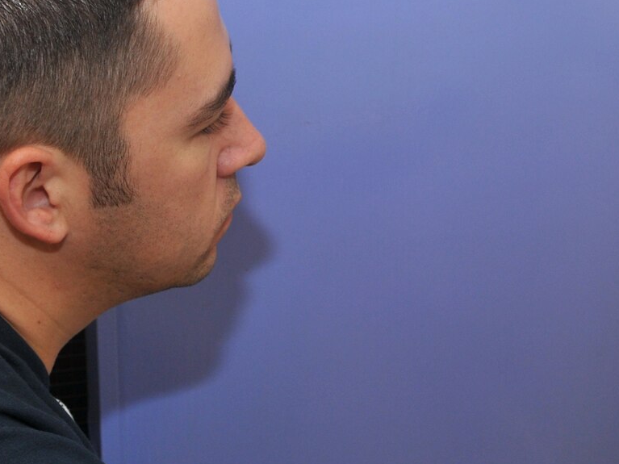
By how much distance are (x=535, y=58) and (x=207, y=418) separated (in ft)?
1.57

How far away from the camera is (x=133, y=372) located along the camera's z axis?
129 cm

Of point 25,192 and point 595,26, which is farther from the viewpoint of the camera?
point 595,26

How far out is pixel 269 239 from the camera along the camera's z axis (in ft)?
4.18

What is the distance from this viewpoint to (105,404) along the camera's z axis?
1295 mm

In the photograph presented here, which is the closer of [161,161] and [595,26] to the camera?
[161,161]

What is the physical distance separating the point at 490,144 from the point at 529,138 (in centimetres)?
4

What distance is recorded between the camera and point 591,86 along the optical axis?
1.27 metres

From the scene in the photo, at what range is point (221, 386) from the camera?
132 cm

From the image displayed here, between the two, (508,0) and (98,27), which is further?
(508,0)

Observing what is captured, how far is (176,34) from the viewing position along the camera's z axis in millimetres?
976

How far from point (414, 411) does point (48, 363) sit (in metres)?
0.45

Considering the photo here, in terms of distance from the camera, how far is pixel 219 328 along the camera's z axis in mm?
1294

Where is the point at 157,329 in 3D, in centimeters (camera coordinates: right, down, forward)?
(-14, 9, 128)

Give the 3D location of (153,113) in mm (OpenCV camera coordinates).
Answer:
(-111, -85, 980)

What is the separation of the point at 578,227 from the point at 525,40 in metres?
0.21

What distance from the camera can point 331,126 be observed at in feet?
4.08

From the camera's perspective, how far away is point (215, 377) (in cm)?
131

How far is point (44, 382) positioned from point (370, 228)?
0.40 meters

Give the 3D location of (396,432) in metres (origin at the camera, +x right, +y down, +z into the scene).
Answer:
(0.09, 0.21, 1.38)

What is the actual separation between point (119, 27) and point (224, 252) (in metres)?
0.36
